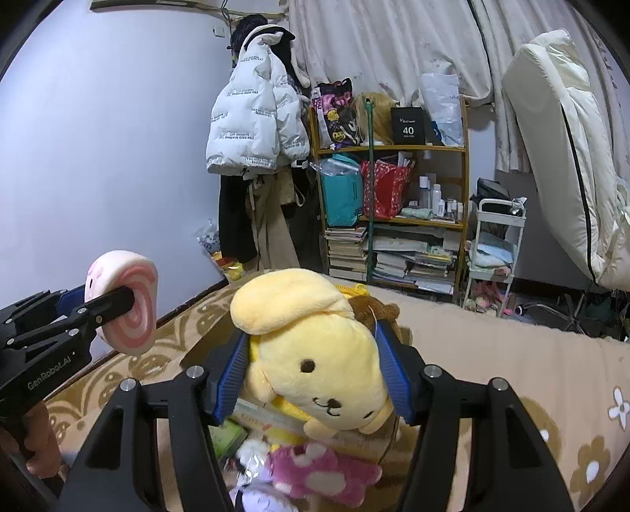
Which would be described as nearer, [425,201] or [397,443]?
[397,443]

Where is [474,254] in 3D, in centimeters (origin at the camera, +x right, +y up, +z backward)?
(60.1, 2.8, -76.9)

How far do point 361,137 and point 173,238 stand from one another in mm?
1068

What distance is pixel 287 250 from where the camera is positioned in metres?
1.257

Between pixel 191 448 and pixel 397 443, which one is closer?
pixel 191 448

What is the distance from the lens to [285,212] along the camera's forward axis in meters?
1.247

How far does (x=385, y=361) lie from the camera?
94 millimetres

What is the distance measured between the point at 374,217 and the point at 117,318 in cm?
103.4

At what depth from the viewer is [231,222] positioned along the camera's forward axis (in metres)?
1.125

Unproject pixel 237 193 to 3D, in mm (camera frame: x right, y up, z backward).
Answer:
(-368, 329, -1098)

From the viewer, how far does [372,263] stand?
1.178 metres

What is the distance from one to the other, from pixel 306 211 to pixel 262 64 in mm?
801

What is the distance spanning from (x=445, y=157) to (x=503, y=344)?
1012mm

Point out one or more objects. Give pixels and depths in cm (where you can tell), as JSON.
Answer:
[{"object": "patterned beige blanket", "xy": [512, 373]}, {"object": "yellow plush dog", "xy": [315, 354], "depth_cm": 9.4}, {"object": "pink plush", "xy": [323, 473]}]

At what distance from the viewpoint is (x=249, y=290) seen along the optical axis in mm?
101

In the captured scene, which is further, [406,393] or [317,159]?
[317,159]

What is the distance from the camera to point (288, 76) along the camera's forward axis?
91.1cm

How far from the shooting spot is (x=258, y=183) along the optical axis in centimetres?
110.0
